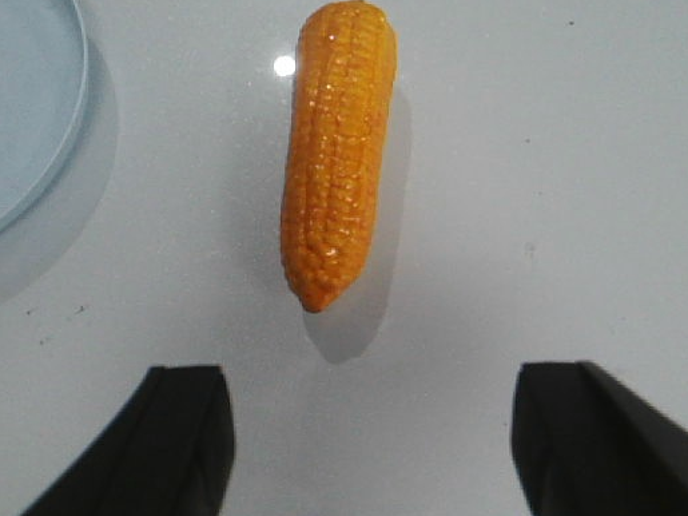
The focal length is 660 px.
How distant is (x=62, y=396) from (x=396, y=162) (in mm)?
178

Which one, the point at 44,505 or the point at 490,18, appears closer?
the point at 44,505

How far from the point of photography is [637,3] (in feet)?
1.04

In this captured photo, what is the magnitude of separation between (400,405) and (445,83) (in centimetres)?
15.2

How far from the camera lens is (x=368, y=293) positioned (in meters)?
0.29

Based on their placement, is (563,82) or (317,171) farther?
(563,82)

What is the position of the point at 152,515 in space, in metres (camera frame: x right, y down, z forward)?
(-0.022, 0.030, 0.078)

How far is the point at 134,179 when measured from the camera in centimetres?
31.1

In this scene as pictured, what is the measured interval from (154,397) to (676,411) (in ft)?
0.77

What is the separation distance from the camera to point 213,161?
1.020 ft

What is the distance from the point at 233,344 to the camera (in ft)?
0.94

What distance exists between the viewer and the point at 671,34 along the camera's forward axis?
0.31 metres

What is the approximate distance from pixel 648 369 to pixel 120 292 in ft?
0.75

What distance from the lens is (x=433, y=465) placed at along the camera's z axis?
0.27 m

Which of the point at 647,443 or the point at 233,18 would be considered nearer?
the point at 647,443

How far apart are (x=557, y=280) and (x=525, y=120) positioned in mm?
77

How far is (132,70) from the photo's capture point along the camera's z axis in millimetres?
327

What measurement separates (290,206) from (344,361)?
0.07 m

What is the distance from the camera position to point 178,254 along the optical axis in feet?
0.98

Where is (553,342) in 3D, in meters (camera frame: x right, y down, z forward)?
(0.088, 0.035, 0.276)

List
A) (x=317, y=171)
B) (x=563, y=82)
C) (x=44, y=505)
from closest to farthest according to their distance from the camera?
(x=44, y=505)
(x=317, y=171)
(x=563, y=82)

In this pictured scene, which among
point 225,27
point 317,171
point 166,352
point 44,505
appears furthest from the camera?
point 225,27

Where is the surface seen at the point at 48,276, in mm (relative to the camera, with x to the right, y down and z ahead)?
(-133, 8, 301)
